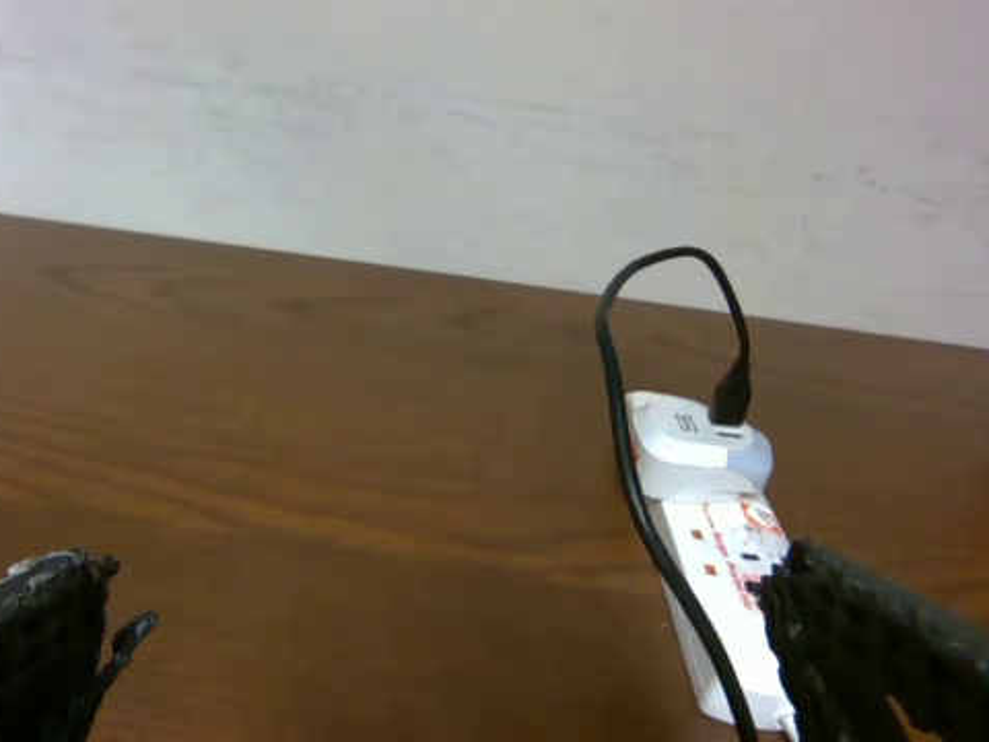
Operator: Need the left-right offset of the white adapter wrt the fingertips.
Robot: 138 mm to the right.
Operator: Advance the TCP 100 mm along its approach direction: would it remain short of the white adapter? Write 1 for yes and 0 for no.
Robot: 1
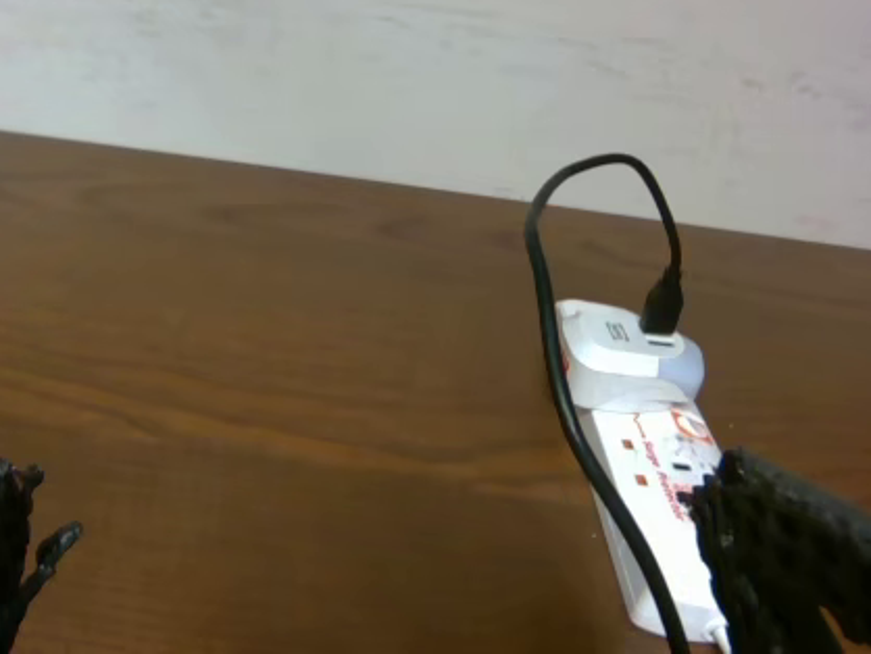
Operator: Need the left-right offset of the white adapter wrt the fingertips.
Robot: 138 mm to the right.
Operator: Advance the TCP 130 mm along its approach direction: would it remain short of the white adapter? Write 1 for yes and 0 for no.
Robot: 1
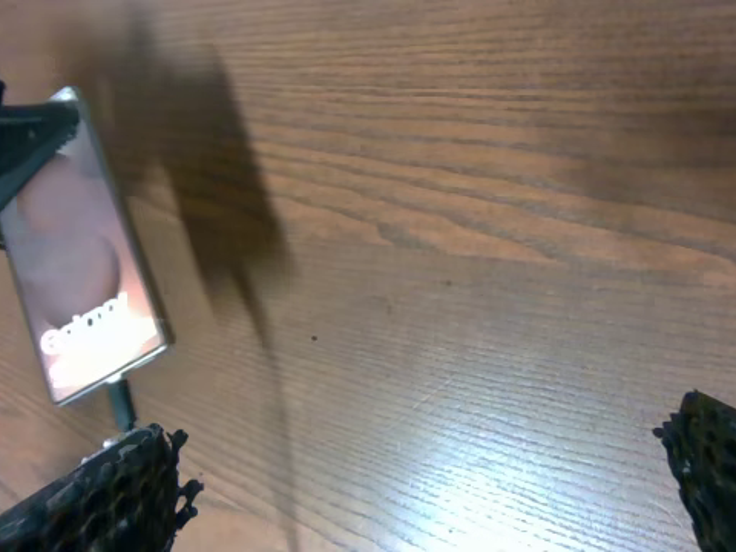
Operator: Need the left-right offset of the phone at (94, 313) wrt the fingertips.
Robot: 164 mm to the left.
Operator: Advance the TCP 100 mm along its approach direction: would it remain short of the phone? Write 1 for yes and 0 for no.
Robot: 1
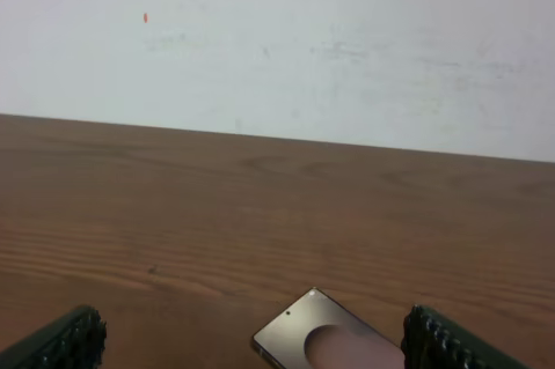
Operator: Need the left-right offset of the phone wrt the fingertips.
Robot: 58 mm to the right.
Operator: Advance the TCP 200 mm along its approach direction: would it remain short of the phone? Write 1 for yes and 0 for no.
Robot: 0
